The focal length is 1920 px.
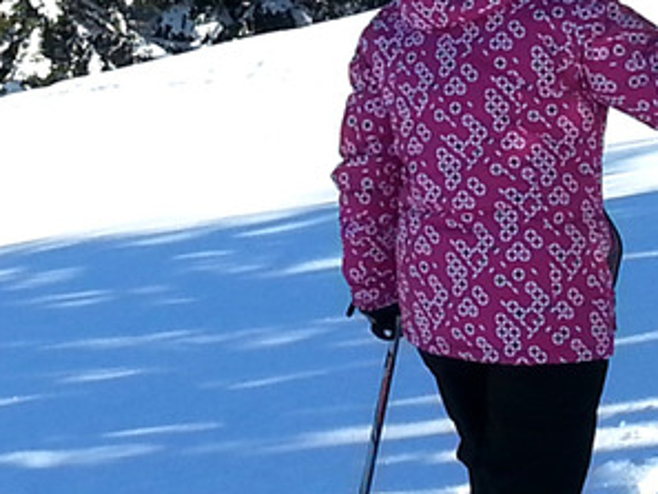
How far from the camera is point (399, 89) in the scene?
2894 mm

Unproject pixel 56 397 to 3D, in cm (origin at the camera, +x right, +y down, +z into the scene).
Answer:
(-84, 47, 595)

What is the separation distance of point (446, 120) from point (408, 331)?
392 mm

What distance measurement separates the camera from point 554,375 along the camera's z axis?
290 centimetres

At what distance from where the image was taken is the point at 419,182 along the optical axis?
2925mm

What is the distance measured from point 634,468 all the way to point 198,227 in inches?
187

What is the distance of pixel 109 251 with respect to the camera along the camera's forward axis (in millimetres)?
8618

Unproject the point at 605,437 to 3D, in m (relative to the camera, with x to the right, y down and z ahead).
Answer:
(0.66, 0.45, 4.58)

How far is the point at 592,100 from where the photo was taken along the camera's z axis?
2.84 meters

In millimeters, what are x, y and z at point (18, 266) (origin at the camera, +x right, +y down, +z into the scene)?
(-1396, 90, 8656)

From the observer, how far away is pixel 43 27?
91.4ft

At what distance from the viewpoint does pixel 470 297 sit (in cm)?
290

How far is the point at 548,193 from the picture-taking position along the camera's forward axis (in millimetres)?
2866

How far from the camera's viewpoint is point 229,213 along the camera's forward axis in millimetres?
9081
